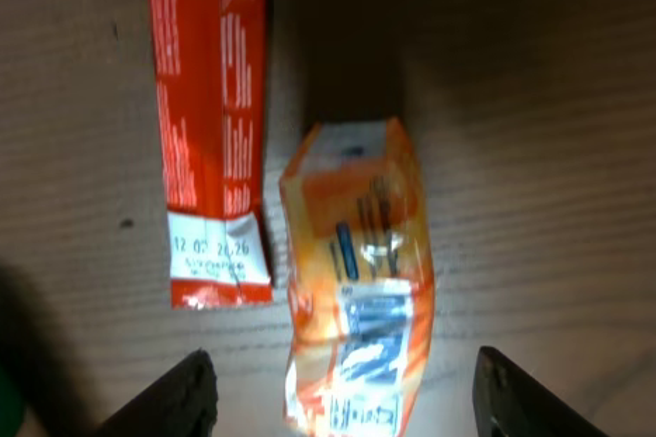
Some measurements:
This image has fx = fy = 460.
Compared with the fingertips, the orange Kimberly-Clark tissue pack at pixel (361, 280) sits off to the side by 5mm right.
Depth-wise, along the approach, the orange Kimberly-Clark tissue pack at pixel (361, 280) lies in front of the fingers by 12mm.
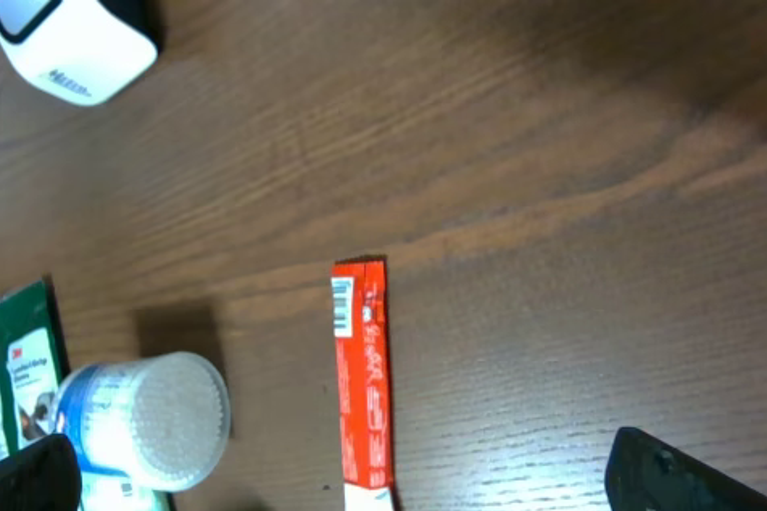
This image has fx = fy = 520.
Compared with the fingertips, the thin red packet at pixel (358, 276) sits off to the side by 12mm right.
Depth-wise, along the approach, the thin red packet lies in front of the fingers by 193mm.
